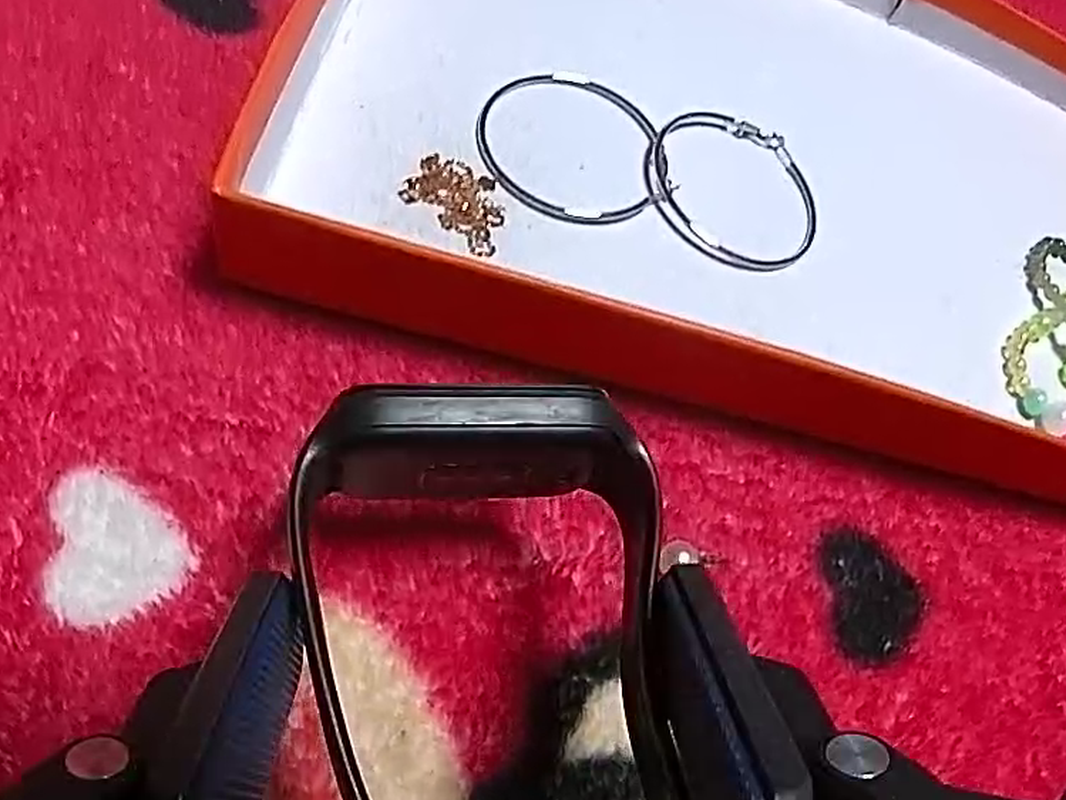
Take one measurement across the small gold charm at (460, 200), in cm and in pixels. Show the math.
Physical span ≈ 2.2 cm
Edges: (420, 170), (495, 226)
Apparent span = √((495 − 420)² + (226 − 170)²) = 94 px
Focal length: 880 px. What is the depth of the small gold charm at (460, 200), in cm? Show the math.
Distance from the camera = focal length × physical span / apparent span = 880 × 2.2 / 94 = 20.6 cm
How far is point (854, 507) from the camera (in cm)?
18.7
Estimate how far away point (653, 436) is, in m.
0.18
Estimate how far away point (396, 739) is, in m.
0.14
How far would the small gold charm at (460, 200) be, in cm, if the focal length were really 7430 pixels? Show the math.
Distance from the camera = focal length × physical span / apparent span = 7430 × 2.2 / 94 = 173.9 cm
